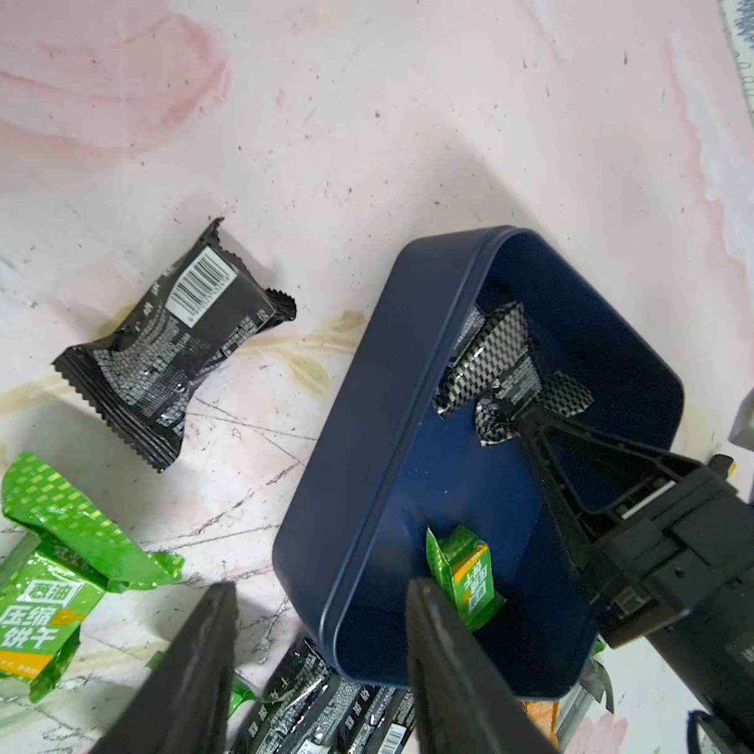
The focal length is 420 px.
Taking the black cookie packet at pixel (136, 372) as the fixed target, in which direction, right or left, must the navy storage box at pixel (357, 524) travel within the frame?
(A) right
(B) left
(B)

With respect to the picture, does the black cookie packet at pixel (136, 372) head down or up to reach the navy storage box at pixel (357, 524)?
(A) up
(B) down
(B)

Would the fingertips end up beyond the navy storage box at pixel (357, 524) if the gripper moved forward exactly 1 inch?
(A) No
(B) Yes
(A)

